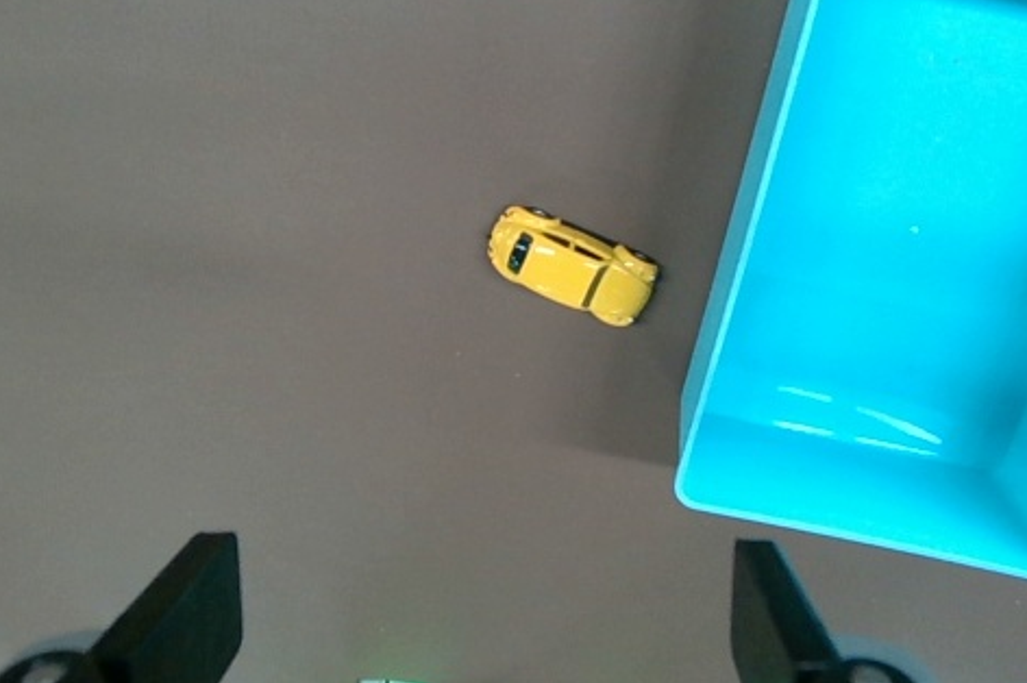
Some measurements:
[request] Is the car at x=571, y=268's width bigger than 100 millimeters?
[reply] No
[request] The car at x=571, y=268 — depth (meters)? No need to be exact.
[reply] 0.51 meters
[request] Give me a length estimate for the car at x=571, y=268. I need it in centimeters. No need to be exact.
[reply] 11 centimeters
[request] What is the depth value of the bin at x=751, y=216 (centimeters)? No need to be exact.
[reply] 42 centimeters
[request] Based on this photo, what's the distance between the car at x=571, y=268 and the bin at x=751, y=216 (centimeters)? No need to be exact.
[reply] 13 centimeters
